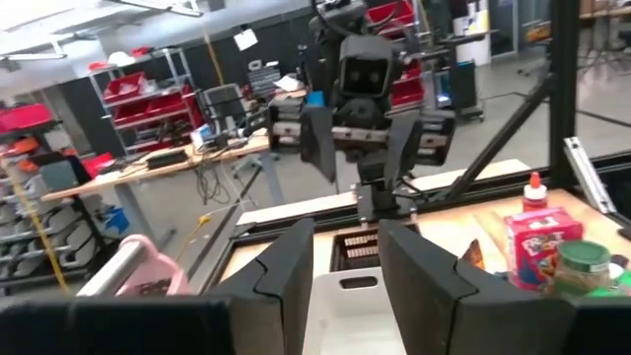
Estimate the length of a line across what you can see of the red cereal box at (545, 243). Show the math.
True size ≈ 7.9 cm
Edge pixels: (543, 209), (547, 277)
Size in the image = √((547 - 543)² + (277 - 209)²) = 68 px
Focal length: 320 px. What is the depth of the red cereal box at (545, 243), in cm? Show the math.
Depth = focal length × true size / size in the image = 320 × 7.9 / 68 = 37.2 cm
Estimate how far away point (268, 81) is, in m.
4.352
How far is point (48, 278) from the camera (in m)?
2.505
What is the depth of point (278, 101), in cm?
31.1
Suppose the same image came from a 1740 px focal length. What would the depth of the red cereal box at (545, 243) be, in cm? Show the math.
Depth = focal length × true size / size in the image = 1740 × 7.9 / 68 = 202.1 cm
